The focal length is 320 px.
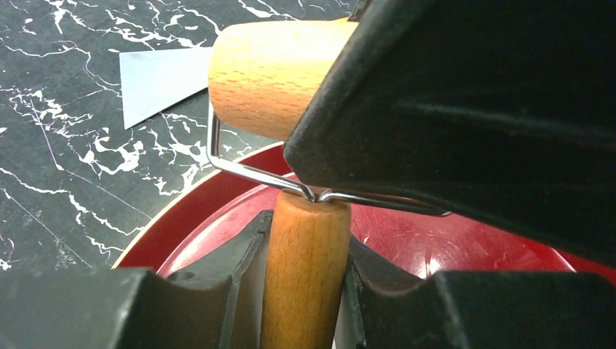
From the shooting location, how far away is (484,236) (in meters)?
0.20

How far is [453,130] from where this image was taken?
4.7 cm

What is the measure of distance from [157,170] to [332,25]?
0.18 metres

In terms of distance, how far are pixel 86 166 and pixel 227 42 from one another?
198 millimetres

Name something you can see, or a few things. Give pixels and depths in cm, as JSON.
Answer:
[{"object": "roller", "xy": [269, 80], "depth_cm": 6.8}]

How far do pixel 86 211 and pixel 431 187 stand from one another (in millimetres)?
217

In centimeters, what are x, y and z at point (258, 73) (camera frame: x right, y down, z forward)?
(-1.0, -2.3, 6.8)

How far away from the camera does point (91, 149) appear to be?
0.22m

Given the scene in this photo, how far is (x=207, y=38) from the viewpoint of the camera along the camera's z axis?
10.96 inches

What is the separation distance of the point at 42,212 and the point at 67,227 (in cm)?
2.2

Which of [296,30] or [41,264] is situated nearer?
[296,30]

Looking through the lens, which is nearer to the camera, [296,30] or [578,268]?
[296,30]

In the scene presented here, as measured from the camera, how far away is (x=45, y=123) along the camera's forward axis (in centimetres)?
23.1

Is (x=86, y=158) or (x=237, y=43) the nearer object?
(x=237, y=43)

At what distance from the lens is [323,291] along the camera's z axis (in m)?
0.08

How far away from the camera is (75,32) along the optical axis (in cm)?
27.8

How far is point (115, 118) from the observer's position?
23.5 centimetres

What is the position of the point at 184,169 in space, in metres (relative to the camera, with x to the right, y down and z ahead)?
(-0.081, -0.006, 0.216)
